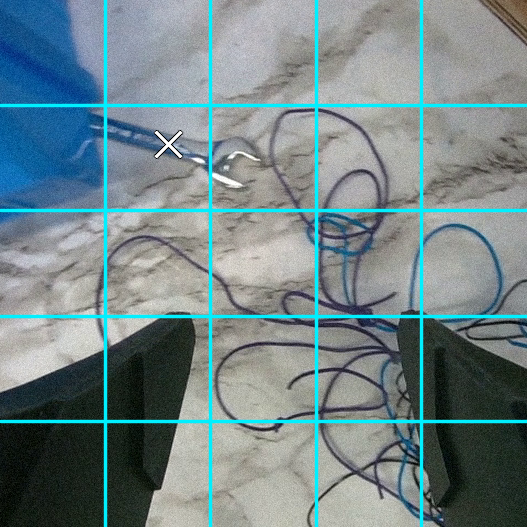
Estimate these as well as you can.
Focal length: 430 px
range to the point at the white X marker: 252 mm
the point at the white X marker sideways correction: 77 mm to the left
